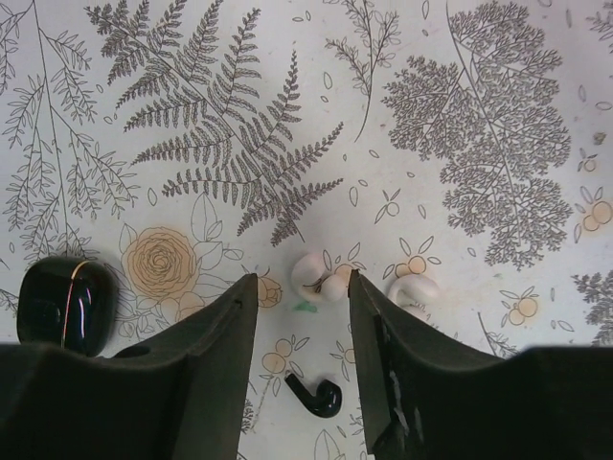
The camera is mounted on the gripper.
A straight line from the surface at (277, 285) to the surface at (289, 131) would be 0.079 m long.
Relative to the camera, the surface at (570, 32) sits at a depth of 0.182 m.
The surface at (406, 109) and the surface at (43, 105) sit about 0.190 m from each other.
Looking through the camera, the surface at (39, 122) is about 0.198 m away.
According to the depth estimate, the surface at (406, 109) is 0.188 m from the camera.
